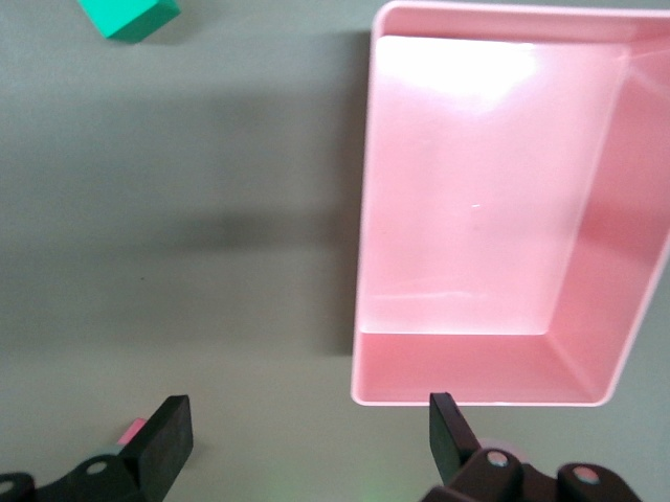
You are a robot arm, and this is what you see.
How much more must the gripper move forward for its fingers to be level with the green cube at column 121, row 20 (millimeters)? That'd be 143 mm.
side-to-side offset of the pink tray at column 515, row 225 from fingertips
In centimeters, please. Around 19.3 cm to the right.
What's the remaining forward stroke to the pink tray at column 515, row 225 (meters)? Roughly 0.251 m.
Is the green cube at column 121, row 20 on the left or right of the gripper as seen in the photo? Left, I think.
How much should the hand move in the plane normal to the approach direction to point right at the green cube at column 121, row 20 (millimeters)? The gripper should go 139 mm to the left and 208 mm up.
